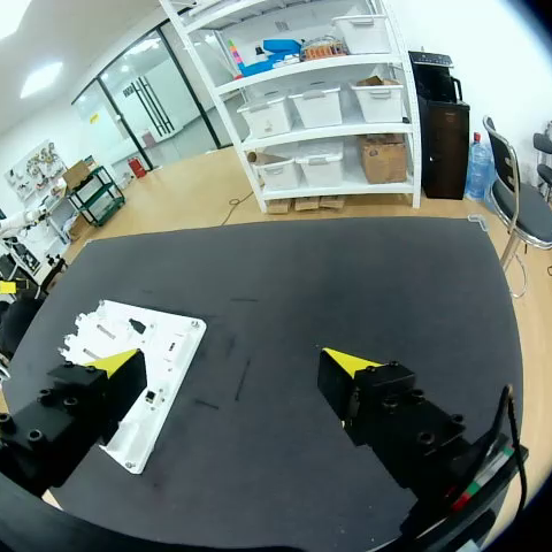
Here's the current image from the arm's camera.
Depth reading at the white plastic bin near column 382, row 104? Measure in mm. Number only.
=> 866
